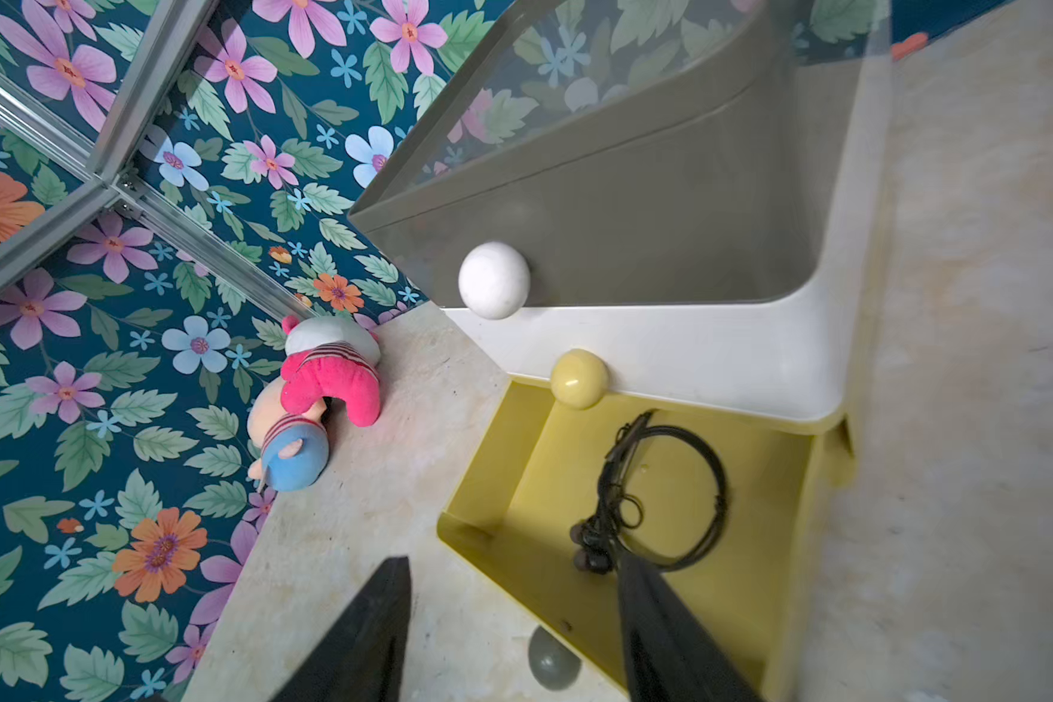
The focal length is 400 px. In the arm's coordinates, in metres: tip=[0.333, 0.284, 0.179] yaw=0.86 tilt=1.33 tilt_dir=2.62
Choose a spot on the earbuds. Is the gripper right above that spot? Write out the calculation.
Earbuds: pixel (589, 555)
Going straight down, the gripper lands at: (720, 689)
Gap right in the image: about -0.051 m
Gap up in the image: about 0.063 m
Image right, in the arm's axes = (cos(yaw), sin(yaw)) = (cos(0.86), sin(0.86)) = (0.652, 0.758)
Image up, in the arm's axes = (-sin(yaw), cos(yaw)) = (-0.758, 0.652)
Move = gap right * image right + gap up * image up = -0.051 * (0.652, 0.758) + 0.063 * (-0.758, 0.652) = (-0.081, 0.002) m
Target = tip + move = (0.333, 0.284) + (-0.081, 0.002) = (0.252, 0.286) m
Distance to move = sqrt((-0.081)^2 + 0.002^2) = 0.081 m
Lined up (within 0.02 m)? 0.081 >= 0.02, so no
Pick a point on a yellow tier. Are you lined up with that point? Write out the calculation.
Yellow tier: pixel (506, 472)
Going straight down, the gripper lands at: (720, 689)
Gap right in the image: about -0.104 m
Gap up in the image: about 0.127 m
Image right, in the arm's axes = (cos(yaw), sin(yaw)) = (cos(0.86), sin(0.86)) = (0.652, 0.758)
Image up, in the arm's axes = (-sin(yaw), cos(yaw)) = (-0.758, 0.652)
Move = gap right * image right + gap up * image up = -0.104 * (0.652, 0.758) + 0.127 * (-0.758, 0.652) = (-0.164, 0.004) m
Target = tip + move = (0.333, 0.284) + (-0.164, 0.004) = (0.169, 0.288) m
Distance to move = sqrt((-0.164)^2 + 0.004^2) = 0.164 m
Lined up (within 0.02 m)? 0.164 >= 0.02, so no
